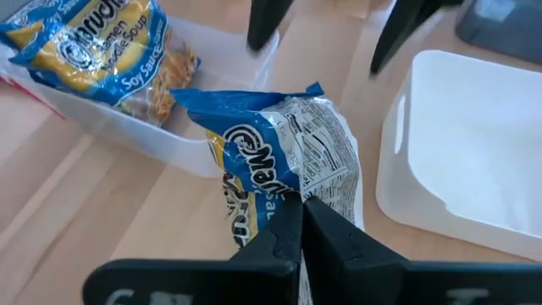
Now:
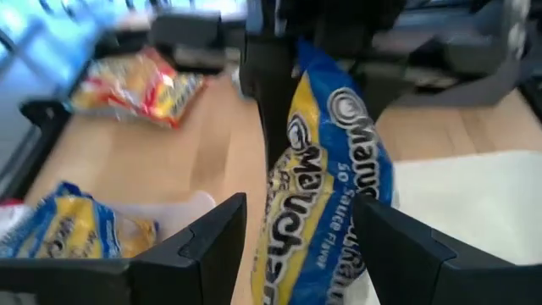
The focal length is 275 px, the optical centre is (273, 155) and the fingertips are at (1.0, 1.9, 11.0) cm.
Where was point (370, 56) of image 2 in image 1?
out of view
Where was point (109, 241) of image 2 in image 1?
[156, 40]
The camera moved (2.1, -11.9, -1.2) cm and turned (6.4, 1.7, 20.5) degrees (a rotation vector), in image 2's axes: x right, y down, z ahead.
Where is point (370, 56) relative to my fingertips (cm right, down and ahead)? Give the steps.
Same point in image 1: out of view, so can't triangulate
Depth by eye ~ 15.6 cm
Right of the camera = (x - centre x) * depth / focal length = (370 - 273) * 15.6 / 275 = 5.5 cm
Down from the camera = (y - centre y) * depth / focal length = (56 - 155) * 15.6 / 275 = -5.6 cm
Offset = (right, down, depth) - fingertips = (5.5, -5.6, 15.6) - (1.0, 1.9, 11.0) = (4.5, -7.5, 4.6) cm
Is that point where the fingertips would close? no
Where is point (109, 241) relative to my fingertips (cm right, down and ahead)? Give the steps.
Same point in image 1: (156, 40)
Lens distortion: small
Without the rotation = (156, 40) rotated by (-6.4, -1.7, -20.5) degrees = (123, 121)
Disparity in y = 121 - 241 = -120 px
Pixels from centre = 121 - 155 = -34 px
Depth = (focal length * move down - pixels from centre * move ahead) / disparity = (275 * (-11.9) - (-34) * (-1.2)) / (-120) = (-3272.5 - 40.8) / (-120) = -3313.3 / (-120) = 27.6 cm
Right of the camera ~ -16.6 cm
Down from the camera ~ 8.8 cm
Offset = (right, down, depth) - fingertips = (-16.6, 8.8, 27.6) - (1.0, 1.9, 11.0) = (-17.6, 6.9, 16.6) cm
Is that point where the fingertips would close? no
